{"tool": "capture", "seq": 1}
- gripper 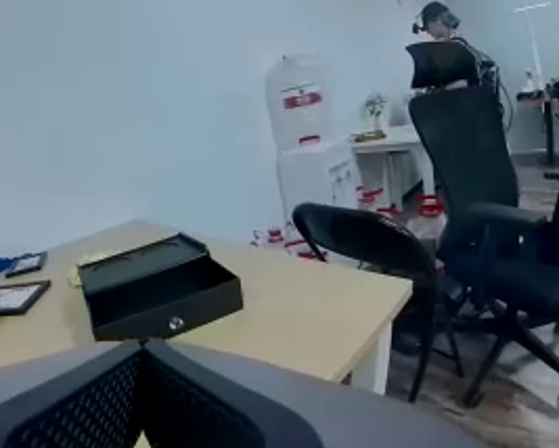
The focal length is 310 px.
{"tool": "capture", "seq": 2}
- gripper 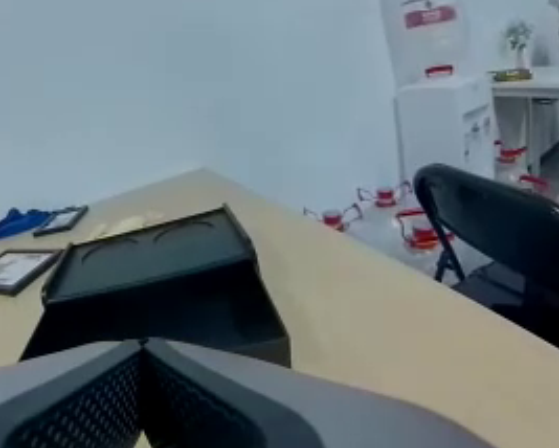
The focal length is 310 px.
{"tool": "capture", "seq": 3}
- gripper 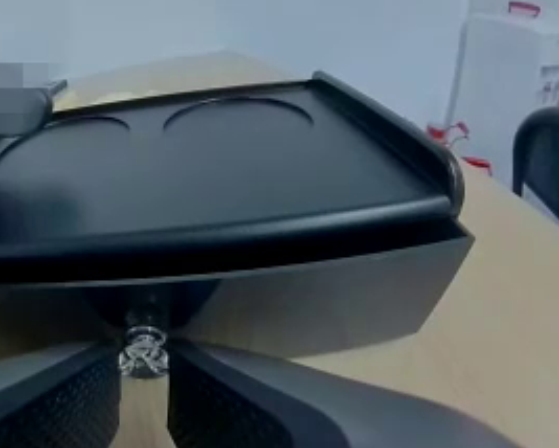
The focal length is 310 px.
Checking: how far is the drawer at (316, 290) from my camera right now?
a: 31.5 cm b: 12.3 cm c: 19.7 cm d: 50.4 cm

b: 12.3 cm

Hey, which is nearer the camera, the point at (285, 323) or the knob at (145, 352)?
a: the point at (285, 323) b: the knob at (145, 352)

b: the knob at (145, 352)

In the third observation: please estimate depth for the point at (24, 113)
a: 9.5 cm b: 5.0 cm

a: 9.5 cm

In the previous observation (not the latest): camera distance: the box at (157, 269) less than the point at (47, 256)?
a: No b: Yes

b: Yes

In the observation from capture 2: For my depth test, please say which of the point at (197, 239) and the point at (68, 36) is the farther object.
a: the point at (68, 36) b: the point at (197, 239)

a: the point at (68, 36)

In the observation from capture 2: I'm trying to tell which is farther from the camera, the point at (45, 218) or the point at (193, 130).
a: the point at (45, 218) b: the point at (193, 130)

b: the point at (193, 130)

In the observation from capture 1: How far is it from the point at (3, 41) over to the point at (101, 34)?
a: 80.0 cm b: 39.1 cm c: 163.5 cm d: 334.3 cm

b: 39.1 cm

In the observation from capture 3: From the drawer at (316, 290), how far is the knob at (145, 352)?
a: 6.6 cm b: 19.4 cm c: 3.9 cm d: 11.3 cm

a: 6.6 cm

